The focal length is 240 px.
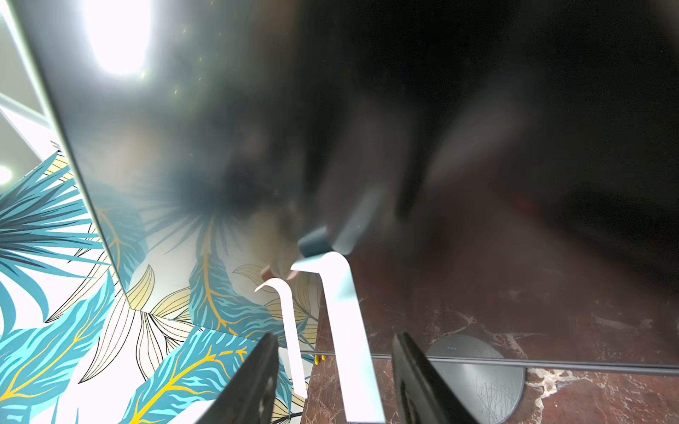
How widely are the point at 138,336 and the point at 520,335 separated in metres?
0.837

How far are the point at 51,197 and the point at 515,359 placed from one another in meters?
1.020

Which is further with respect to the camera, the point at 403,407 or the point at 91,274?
the point at 91,274

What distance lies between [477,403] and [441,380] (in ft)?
1.468

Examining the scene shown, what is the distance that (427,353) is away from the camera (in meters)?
0.246

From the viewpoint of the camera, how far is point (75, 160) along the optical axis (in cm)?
9.3

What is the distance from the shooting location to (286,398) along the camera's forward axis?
78.3 cm

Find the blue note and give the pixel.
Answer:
(346, 323)

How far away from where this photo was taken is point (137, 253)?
0.150m

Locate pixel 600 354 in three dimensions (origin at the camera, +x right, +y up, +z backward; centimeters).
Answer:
(19.6, -10.0, -17.4)

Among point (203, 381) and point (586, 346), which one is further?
point (203, 381)

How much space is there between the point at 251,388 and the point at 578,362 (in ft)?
0.881

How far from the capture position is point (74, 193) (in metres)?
0.660

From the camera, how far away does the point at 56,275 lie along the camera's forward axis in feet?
1.929

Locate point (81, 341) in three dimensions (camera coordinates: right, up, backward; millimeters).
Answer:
(-610, -301, -575)

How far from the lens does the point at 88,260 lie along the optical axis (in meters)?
0.629

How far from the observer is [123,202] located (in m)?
0.111

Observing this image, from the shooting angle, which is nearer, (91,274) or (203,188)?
(203,188)
